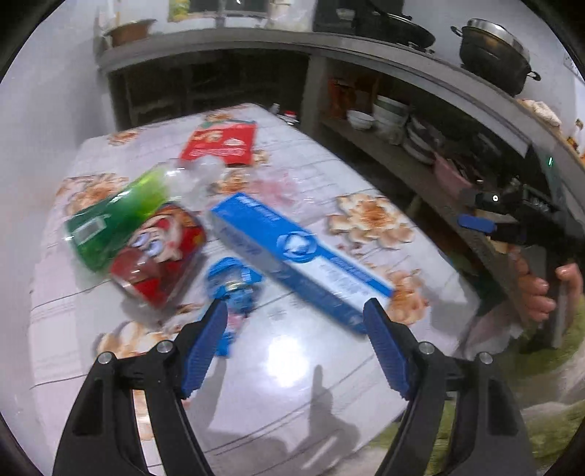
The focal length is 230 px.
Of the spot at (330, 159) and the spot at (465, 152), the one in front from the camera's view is the spot at (330, 159).
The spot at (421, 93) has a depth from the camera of 84 cm.
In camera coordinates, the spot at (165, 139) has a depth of 41 cm.
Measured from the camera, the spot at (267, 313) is 20 cm away.
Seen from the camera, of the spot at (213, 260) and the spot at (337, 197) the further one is the spot at (337, 197).
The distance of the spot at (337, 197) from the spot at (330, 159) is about 12 cm.
